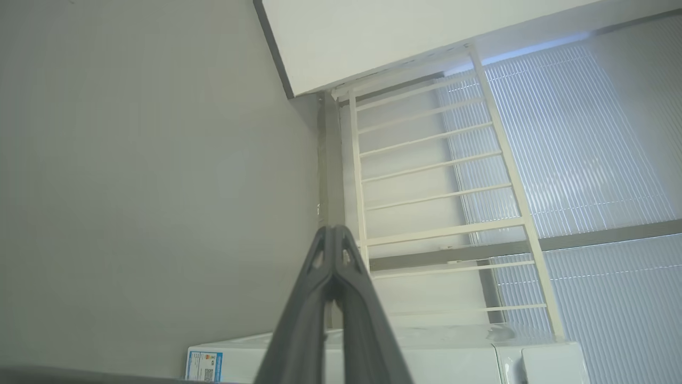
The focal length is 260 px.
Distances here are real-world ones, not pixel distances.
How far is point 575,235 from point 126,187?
1.503 meters

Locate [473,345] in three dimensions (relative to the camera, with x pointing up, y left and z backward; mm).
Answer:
(-268, -226, -432)

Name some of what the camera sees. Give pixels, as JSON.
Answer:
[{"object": "white railing", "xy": [426, 159]}]

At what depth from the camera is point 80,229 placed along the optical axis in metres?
0.476

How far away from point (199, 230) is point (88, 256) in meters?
0.258

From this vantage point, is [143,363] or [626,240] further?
[626,240]

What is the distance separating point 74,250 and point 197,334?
0.342 m

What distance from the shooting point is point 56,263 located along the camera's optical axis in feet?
1.414

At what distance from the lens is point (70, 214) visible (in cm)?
46.4

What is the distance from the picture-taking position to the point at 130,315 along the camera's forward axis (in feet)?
1.713

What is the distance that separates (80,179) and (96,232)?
11.0 centimetres

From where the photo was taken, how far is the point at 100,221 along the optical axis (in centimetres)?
51.0

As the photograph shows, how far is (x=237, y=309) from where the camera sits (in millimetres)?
769

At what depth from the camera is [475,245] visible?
1.096 metres

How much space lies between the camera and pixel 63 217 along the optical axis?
454mm

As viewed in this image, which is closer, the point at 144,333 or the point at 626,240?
the point at 144,333

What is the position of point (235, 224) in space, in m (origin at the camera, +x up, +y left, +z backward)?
(-0.123, 0.339, -0.840)

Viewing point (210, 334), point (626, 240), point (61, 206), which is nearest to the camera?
point (61, 206)
